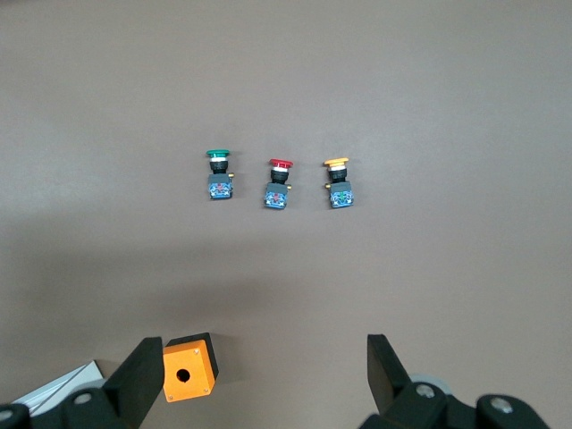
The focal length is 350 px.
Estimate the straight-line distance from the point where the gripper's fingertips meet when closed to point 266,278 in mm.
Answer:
426

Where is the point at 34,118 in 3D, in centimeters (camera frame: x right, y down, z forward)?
(-42.6, -16.4, 57.5)

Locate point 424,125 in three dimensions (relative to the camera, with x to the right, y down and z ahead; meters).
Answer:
(0.222, -0.147, 0.561)

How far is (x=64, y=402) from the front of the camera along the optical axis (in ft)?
0.34

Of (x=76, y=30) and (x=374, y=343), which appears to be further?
(x=76, y=30)

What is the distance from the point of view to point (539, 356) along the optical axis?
585mm

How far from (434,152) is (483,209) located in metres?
0.13

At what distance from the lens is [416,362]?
0.59 m

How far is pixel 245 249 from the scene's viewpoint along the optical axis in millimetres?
584

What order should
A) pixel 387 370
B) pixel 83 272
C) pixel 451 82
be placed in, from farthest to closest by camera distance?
pixel 83 272
pixel 451 82
pixel 387 370

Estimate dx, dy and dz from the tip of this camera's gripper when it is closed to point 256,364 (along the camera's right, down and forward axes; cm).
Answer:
(-4.5, 19.8, 43.5)

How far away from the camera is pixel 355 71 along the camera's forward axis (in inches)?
21.94

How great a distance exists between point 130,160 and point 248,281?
0.28 meters

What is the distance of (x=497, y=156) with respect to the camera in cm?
56.2

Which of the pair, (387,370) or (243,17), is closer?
(387,370)

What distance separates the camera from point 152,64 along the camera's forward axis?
56.5 cm

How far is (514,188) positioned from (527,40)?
23.5 centimetres

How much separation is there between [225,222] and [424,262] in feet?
1.11

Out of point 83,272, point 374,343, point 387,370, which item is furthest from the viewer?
point 83,272

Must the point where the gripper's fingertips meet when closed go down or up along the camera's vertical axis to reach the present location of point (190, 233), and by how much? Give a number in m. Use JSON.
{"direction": "up", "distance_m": 0.030}

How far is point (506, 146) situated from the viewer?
1.838 ft

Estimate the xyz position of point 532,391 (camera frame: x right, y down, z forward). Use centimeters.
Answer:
(42.0, 30.3, 59.0)

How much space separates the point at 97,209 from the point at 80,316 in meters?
0.19

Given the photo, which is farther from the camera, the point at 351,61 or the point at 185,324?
the point at 185,324

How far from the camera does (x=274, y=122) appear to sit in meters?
0.57

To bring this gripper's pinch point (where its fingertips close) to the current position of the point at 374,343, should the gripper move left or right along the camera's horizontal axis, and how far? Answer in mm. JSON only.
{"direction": "right", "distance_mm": 46}

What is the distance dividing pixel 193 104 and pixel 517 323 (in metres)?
0.66
